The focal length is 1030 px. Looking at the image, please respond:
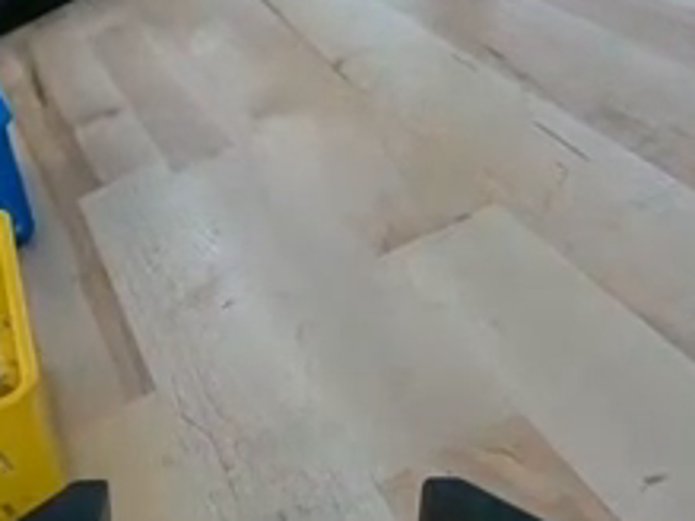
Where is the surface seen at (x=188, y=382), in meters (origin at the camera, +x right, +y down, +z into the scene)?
(-0.052, 0.040, 0.330)

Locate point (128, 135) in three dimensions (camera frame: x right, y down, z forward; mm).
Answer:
(-107, -61, 496)

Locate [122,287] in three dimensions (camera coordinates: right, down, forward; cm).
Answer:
(-8.7, 1.0, 38.8)

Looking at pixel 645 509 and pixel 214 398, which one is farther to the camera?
pixel 214 398

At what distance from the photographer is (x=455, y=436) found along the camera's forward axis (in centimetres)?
28.3

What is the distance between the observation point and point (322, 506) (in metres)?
0.274

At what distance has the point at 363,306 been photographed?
339 millimetres

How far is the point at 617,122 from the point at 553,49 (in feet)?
0.225

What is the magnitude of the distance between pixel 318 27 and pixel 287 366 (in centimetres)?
25.6

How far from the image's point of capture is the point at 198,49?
0.558m

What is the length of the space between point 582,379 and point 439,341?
0.045 m

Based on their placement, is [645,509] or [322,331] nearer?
[645,509]

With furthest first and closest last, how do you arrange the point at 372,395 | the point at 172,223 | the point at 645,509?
1. the point at 172,223
2. the point at 372,395
3. the point at 645,509

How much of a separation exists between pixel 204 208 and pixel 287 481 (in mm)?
162

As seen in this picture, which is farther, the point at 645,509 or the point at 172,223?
the point at 172,223

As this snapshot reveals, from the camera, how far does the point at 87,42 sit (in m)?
0.616

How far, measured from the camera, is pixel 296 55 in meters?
0.512

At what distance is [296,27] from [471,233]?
22.5 cm

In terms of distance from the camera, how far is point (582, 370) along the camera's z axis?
0.292m

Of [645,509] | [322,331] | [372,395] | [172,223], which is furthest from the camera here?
[172,223]

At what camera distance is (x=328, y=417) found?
301 mm

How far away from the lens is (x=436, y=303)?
0.331 meters
